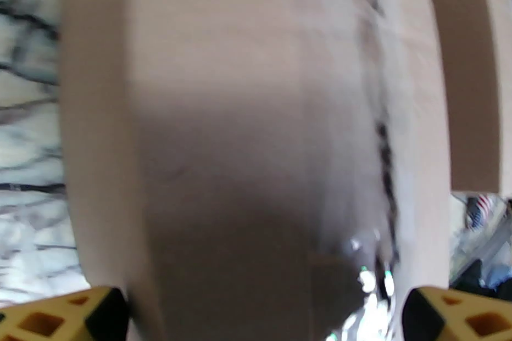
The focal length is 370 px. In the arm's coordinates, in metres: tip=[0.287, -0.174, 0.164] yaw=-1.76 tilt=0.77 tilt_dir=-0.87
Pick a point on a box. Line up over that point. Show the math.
Box: at (480, 0)
Where the gripper would land: (247, 297)
Offset right in the image ≈ 0.189 m
Offset up in the image ≈ 0.147 m
Image right, in the arm's axes = (cos(yaw), sin(yaw)) = (cos(-1.76), sin(-1.76)) = (-0.188, -0.982)
Image up, in the arm's axes = (-sin(yaw), cos(yaw)) = (0.982, -0.188)
Move = offset right · image right + offset up · image up = 0.189 · (-0.188, -0.982) + 0.147 · (0.982, -0.188) = (0.109, -0.213) m
Target = tip + move = (0.287, -0.174) + (0.109, -0.213) = (0.396, -0.387) m
Distance to move = √(0.109² + (-0.213)²) = 0.239 m
Lined up already (within 0.02 m)? 0.239 ≥ 0.02, so no
